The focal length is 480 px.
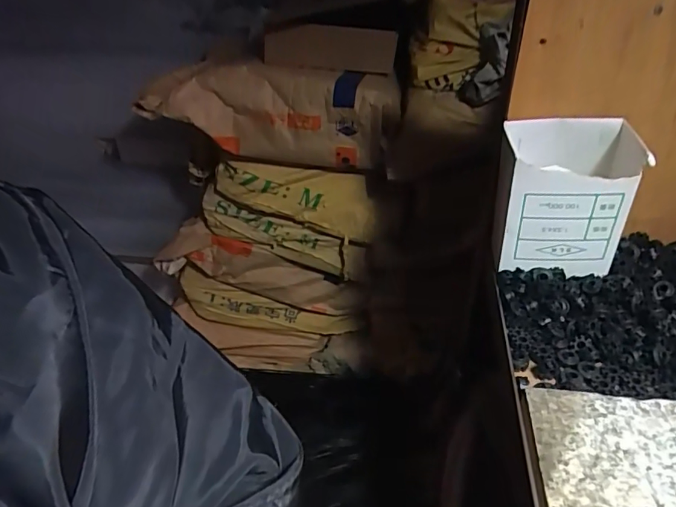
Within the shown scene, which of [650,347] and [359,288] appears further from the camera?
[359,288]

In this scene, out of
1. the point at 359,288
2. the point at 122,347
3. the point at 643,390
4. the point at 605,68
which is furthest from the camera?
the point at 359,288

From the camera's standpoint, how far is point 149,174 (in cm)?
161.6

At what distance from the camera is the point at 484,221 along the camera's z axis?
0.99m

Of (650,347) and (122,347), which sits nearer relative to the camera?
(122,347)

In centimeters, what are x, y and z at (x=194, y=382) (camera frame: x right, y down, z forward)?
(-7.5, 6.8, 25.2)

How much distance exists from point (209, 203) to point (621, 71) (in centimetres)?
91.5

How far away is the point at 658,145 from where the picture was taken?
490mm

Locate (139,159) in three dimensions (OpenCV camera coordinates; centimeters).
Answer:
(-66.4, -31.4, 161.4)

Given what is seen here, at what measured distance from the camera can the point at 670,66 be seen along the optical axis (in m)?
0.44

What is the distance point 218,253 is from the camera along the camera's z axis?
1227mm

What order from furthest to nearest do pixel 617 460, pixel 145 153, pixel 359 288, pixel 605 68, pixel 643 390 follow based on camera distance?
pixel 145 153 → pixel 359 288 → pixel 605 68 → pixel 643 390 → pixel 617 460

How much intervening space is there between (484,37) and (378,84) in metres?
0.21

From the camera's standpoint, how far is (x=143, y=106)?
37.96 inches

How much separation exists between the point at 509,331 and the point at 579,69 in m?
0.27

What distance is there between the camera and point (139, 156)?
5.281 ft

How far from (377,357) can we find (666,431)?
37.37 inches

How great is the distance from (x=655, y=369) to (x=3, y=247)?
476 millimetres

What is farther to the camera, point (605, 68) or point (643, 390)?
point (605, 68)

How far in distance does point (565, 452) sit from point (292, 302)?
997mm

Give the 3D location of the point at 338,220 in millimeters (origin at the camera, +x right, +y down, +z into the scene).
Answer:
(1, -73, 1061)

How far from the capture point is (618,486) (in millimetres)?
318

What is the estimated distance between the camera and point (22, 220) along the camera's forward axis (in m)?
0.18
